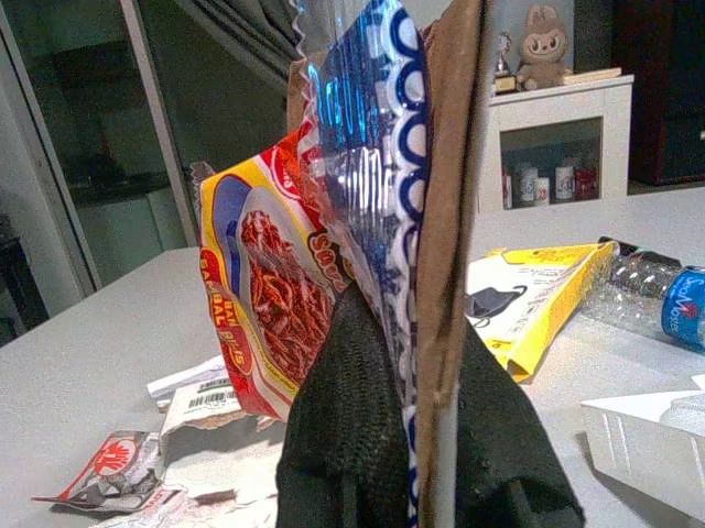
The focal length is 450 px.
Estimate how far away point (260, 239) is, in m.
0.13
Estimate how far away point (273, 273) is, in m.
0.14
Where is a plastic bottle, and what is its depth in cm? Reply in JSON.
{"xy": [652, 299], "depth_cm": 31.8}
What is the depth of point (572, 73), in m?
1.35
